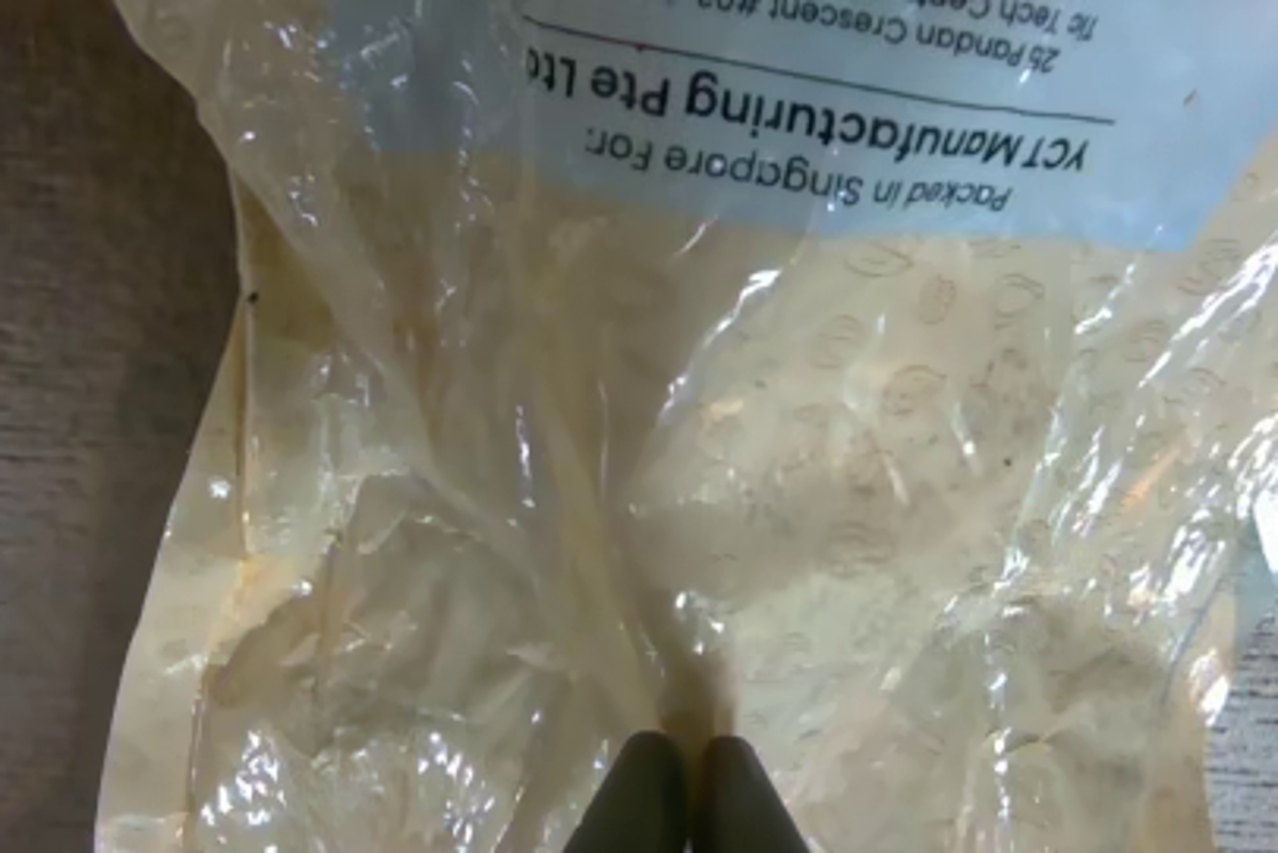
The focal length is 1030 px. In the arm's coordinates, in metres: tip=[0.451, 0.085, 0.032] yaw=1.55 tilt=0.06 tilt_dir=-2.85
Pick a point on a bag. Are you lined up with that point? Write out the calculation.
Bag: at (788, 322)
Where the gripper would land: (685, 681)
Error right in the image ≈ 0.010 m
Error up in the image ≈ 0.037 m
Image right, in the arm's axes = (cos(yaw), sin(yaw)) = (cos(1.55), sin(1.55)) = (0.021, 1.000)
Image up, in the arm's axes = (-sin(yaw), cos(yaw)) = (-1.000, 0.021)
Move = error right × image right + error up × image up = 0.010 × (0.021, 1.000) + 0.037 × (-1.000, 0.021) = (-0.037, 0.011) m
New position = tip + move = (0.451, 0.085) + (-0.037, 0.011) = (0.414, 0.096) m
Length of the move = √((-0.037)² + 0.011²) = 0.039 m
Lined up (within 0.02 m)? 0.039 ≥ 0.02, so no
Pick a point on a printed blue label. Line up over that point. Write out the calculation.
Printed blue label: at (882, 7)
Where the gripper would land: (685, 681)
Error right in the image ≈ 0.018 m
Error up in the image ≈ 0.067 m
Image right, in the arm's axes = (cos(yaw), sin(yaw)) = (cos(1.55), sin(1.55)) = (0.021, 1.000)
Image up, in the arm's axes = (-sin(yaw), cos(yaw)) = (-1.000, 0.021)
Move = error right × image right + error up × image up = 0.018 × (0.021, 1.000) + 0.067 × (-1.000, 0.021) = (-0.067, 0.019) m
New position = tip + move = (0.451, 0.085) + (-0.067, 0.019) = (0.384, 0.104) m
Length of the move = √((-0.067)² + 0.019²) = 0.070 m
Already lined up (within 0.02 m)? 0.070 ≥ 0.02, so no
